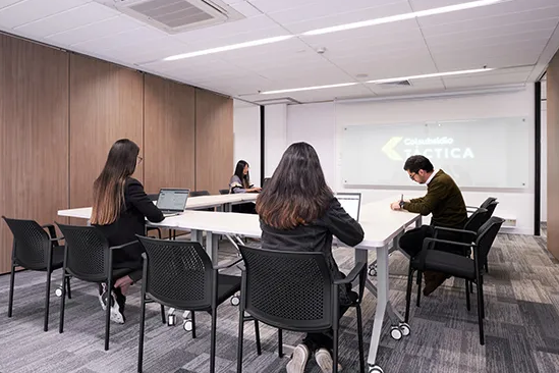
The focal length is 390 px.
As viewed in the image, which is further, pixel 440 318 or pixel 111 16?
pixel 111 16

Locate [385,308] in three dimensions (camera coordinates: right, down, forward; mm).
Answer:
(664, 765, 2438)

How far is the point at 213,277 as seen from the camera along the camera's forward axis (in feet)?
6.53

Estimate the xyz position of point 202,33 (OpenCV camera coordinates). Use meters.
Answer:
(-0.85, -1.69, 4.25)

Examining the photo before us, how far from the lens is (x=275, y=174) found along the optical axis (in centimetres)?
208

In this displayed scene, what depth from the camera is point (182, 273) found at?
6.90 ft

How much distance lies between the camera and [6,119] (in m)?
4.24

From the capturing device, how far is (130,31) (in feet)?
13.7

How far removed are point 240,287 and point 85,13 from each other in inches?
126

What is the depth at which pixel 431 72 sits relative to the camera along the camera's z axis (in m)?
6.05

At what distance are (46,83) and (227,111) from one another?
12.1 feet

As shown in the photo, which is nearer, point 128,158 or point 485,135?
point 128,158

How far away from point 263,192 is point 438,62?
4444 millimetres

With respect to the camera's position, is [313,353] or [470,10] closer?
[313,353]

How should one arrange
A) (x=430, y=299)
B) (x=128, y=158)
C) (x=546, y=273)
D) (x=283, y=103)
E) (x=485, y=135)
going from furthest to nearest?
1. (x=283, y=103)
2. (x=485, y=135)
3. (x=546, y=273)
4. (x=430, y=299)
5. (x=128, y=158)

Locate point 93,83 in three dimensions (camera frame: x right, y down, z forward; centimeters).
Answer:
(-249, -138, 514)

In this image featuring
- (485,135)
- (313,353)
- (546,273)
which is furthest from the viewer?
(485,135)

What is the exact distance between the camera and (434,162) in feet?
25.6

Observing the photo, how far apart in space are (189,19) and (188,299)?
2.85 meters

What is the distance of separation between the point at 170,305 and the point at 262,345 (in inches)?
30.3

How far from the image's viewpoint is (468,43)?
463 centimetres

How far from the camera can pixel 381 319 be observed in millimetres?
2377

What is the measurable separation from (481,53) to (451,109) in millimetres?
2664
